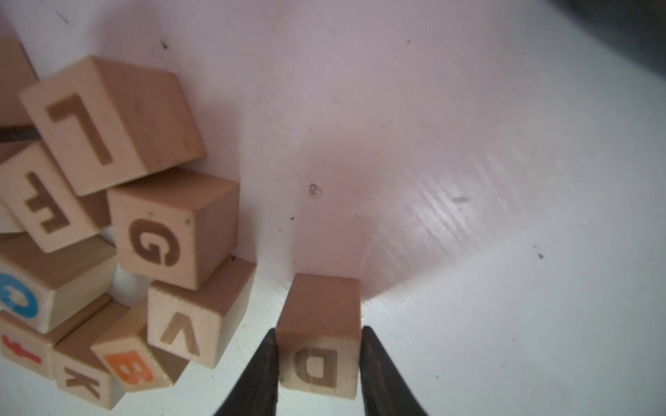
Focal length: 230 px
Someone directly behind the camera, looking where it looks, wants to face the light-wood letter block seen at x=109, y=110. Should they turn left or right?
A) right
B) left
B) left
If you kept only the pixel columns with index above width / 2, would the small light-wood cube seen at x=174, y=211 still be visible?
A) yes
B) no
B) no
With the camera held level facing south, which way from centre lies the light-wood letter block seen at x=109, y=110, west or east?
A) east
B) west
A) east
To make the centring error on the small light-wood cube seen at x=174, y=211 worse, should the camera be rotated right or left?
A) left
B) right
B) right
